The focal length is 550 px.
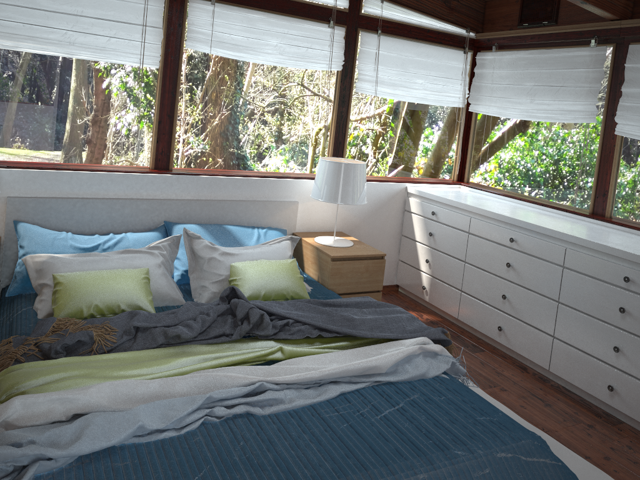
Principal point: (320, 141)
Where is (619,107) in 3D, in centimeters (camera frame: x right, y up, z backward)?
(197, 22, -359)

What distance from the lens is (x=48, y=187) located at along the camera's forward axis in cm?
326

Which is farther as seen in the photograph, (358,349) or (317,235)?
(317,235)

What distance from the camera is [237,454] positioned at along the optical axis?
178cm

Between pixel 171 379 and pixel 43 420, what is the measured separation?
45cm

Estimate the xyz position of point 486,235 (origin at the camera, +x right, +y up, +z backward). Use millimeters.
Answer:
(1135, -642, -3716)

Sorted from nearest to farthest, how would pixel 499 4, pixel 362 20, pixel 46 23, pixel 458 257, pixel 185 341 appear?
1. pixel 185 341
2. pixel 46 23
3. pixel 458 257
4. pixel 362 20
5. pixel 499 4

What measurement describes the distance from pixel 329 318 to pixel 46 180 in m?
1.88

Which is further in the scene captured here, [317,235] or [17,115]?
[317,235]

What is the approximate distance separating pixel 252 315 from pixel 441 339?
932mm

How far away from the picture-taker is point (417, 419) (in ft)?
6.89

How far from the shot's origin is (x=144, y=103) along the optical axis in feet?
11.8

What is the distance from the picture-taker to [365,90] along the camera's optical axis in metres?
4.35

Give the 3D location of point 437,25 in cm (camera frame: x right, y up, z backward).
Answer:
(100, 98, -463)

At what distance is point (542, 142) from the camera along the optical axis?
4229 mm

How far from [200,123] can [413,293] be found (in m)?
2.14

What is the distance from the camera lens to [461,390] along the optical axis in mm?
2366

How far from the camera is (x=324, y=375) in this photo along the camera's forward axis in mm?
2212

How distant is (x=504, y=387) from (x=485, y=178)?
200cm

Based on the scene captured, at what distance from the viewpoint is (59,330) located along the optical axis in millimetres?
2366

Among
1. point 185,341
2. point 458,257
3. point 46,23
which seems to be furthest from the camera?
point 458,257

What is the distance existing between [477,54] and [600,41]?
112 cm

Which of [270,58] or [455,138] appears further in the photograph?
[455,138]
